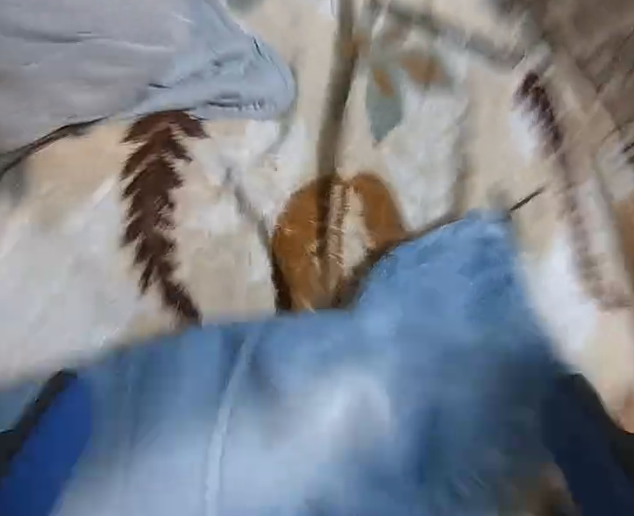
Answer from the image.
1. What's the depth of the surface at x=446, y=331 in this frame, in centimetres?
27.9 centimetres
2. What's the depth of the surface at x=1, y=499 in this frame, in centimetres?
6.9 centimetres
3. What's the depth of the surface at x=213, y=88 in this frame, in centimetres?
31.2 centimetres
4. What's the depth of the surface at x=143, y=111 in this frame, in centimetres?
28.5 centimetres
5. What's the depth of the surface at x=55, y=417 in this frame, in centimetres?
9.3 centimetres
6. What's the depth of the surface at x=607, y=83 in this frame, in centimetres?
47.7 centimetres
